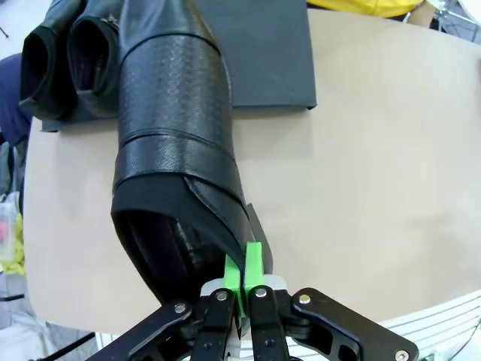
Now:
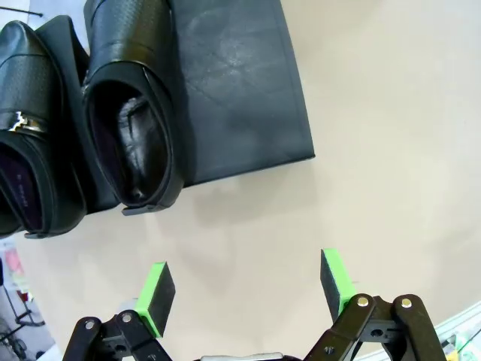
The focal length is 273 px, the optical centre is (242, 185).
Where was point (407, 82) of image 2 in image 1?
[373, 68]
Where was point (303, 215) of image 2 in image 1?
[284, 143]
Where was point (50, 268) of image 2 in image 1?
[40, 177]
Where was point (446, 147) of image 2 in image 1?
[402, 117]
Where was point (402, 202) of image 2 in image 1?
[365, 149]
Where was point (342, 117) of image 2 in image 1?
[320, 81]
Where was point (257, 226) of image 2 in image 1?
[245, 146]
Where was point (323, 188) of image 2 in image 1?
[302, 126]
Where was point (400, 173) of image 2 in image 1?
[364, 127]
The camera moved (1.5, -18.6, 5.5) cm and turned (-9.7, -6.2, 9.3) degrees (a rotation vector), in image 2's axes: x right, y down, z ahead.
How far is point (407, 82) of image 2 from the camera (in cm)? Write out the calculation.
Match in image 1: (373, 68)
Lens distortion: too large to triangulate
Estimated depth: about 31.3 cm
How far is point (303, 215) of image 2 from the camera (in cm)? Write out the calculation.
Match in image 1: (284, 143)
Lens distortion: small
Corrected for the turn = (284, 143) rotated by (9.7, 6.2, -9.3) degrees = (306, 83)
Disparity in y = 83 - 215 = -132 px
Pixels from centre = 83 - 185 = -102 px
Depth = (focal length * move down - pixels from centre * move ahead) / disparity = (273 * (-18.6) - (-102) * 5.5) / (-132) = (-5077.8 - (-561)) / (-132) = -4516.8 / (-132) = 34.2 cm
